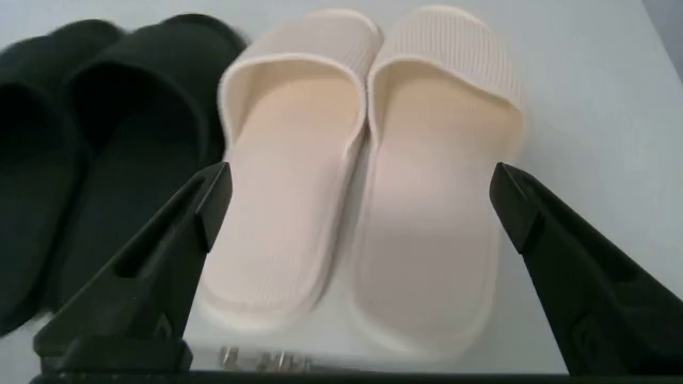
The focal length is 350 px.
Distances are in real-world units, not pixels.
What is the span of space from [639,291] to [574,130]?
22.7 cm

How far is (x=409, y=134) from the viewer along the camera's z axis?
0.801 feet

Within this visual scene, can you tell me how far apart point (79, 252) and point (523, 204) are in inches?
9.45

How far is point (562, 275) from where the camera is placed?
0.287 feet

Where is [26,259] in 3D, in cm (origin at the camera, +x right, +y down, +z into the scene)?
(-19.1, 4.3, 21.0)

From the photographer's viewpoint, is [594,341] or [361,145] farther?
[361,145]

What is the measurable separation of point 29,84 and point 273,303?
0.705 ft

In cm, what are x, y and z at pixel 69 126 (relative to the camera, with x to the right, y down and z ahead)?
(-18.6, -4.4, 23.7)

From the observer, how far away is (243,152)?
239 mm

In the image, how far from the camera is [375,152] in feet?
0.79

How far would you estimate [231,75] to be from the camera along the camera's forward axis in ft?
0.75

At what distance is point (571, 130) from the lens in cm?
25.8

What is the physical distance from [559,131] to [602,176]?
1.72 inches

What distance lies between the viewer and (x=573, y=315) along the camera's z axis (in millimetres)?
83

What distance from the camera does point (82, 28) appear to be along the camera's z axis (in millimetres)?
297

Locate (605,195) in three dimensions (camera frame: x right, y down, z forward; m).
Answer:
(0.176, 0.004, 0.229)

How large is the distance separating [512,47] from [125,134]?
32.6 centimetres

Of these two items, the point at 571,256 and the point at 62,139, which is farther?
the point at 62,139

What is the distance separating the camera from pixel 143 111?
257 millimetres

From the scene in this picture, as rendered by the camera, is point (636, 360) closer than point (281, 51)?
Yes

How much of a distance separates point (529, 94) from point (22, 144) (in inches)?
15.13
